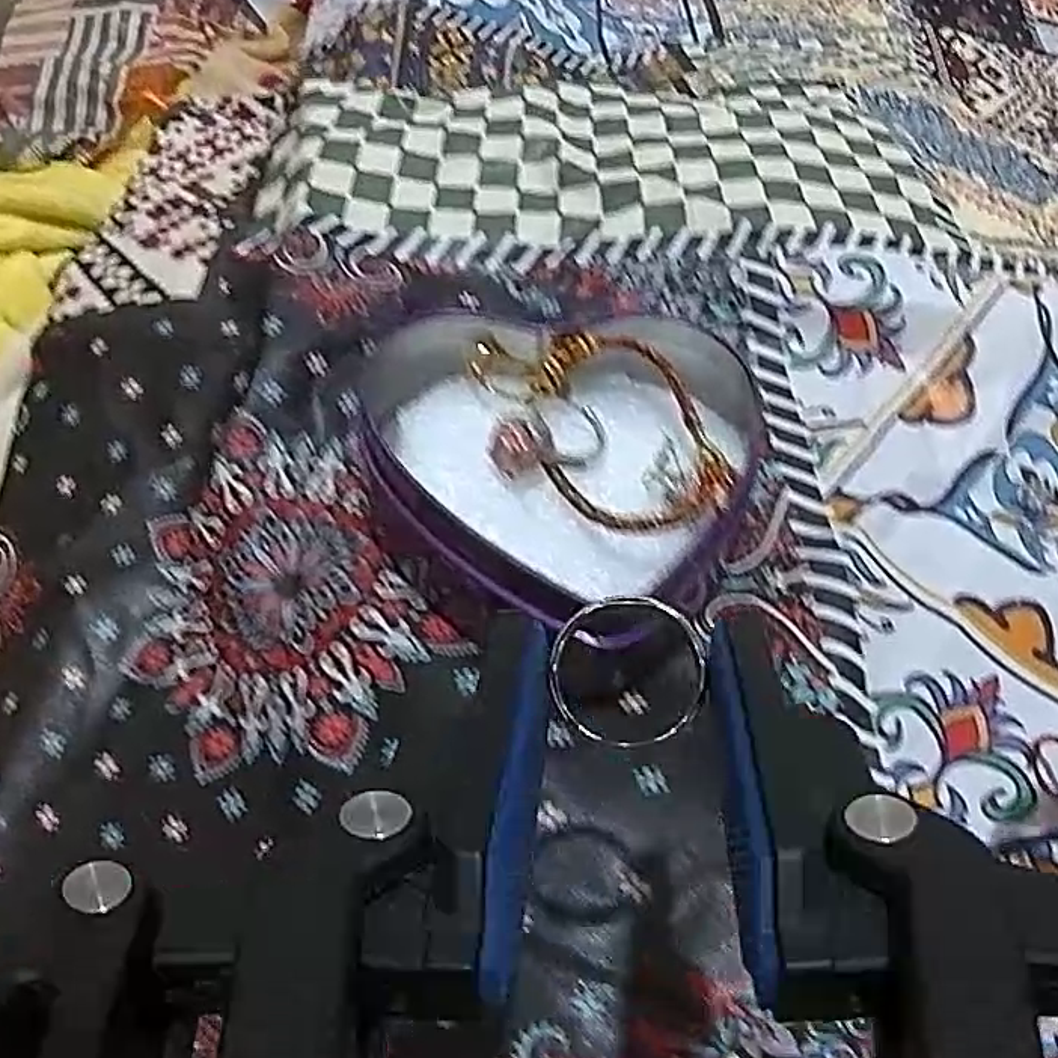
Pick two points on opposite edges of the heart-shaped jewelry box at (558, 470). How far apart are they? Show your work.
True size ≈ 9.0 cm
Opposite edges: (365, 468), (755, 474)
Size in pixels = √((755 − 365)² + (474 − 468)²) = 390 px
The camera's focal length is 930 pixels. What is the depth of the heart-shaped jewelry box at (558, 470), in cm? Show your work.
Distance = focal length × true size / size in pixels = 930 × 9.0 / 390 = 21.5 cm
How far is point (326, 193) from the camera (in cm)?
30.1
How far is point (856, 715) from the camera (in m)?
0.208
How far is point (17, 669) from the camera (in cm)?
20.6
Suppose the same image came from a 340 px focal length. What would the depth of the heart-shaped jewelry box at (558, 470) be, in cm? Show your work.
Distance = focal length × true size / size in pixels = 340 × 9.0 / 390 = 7.8 cm
